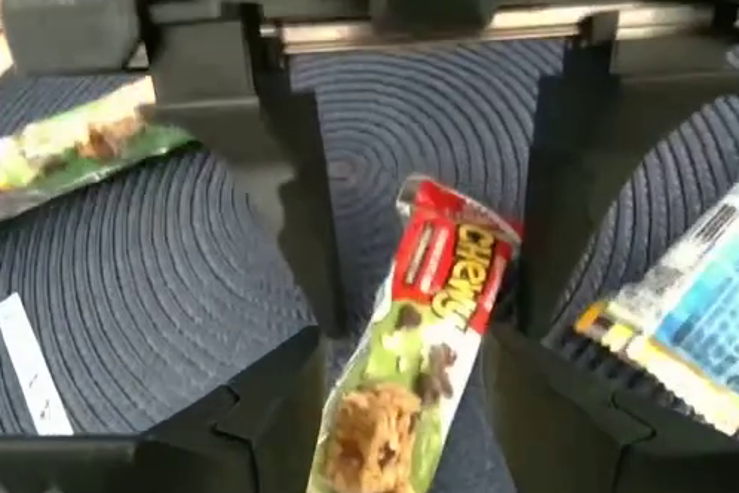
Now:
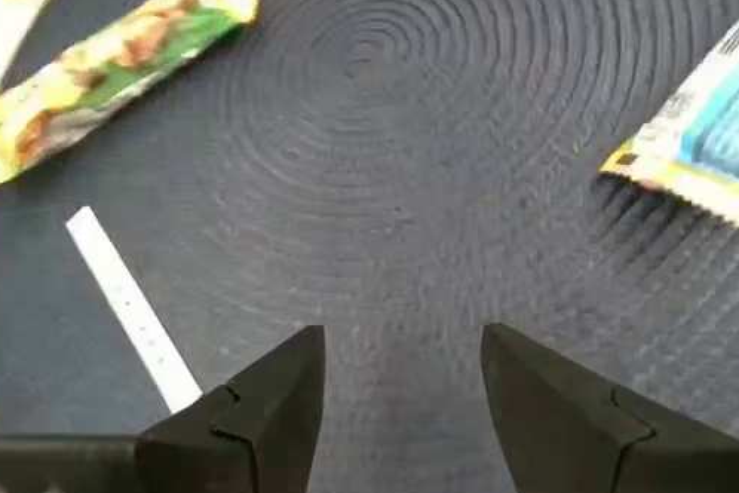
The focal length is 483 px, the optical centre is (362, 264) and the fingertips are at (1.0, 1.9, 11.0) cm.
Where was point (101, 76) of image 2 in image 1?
[60, 163]
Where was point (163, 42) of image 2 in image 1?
[132, 138]
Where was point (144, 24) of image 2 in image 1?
[115, 115]
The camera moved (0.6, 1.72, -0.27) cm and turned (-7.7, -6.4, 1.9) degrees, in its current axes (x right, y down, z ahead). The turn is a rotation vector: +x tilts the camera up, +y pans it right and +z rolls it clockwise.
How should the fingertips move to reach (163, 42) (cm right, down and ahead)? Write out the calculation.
Match in image 1: (132, 138)
Lens distortion: small
Corrected for the turn = (132, 138) rotated by (7.7, 6.4, -1.9) degrees = (182, 80)
Shift in y = 80 - 42 = 38 px
Pixels from centre = 80 - 264 = -184 px
Depth = (focal length * move down - pixels from centre * move ahead) / shift = (483 * 1.72 - (-184) * (-0.27)) / 38 = (830.76 - 49.68) / 38 = 781.08 / 38 = 20.6 cm
Right of the camera: about -8.6 cm
Down from the camera: about -9.6 cm
Offset = (right, down, depth) - fingertips = (-8.6, -9.6, 20.6) - (1.0, 1.9, 11.0) = (-9.6, -11.5, 9.6) cm
Between the fingers? no
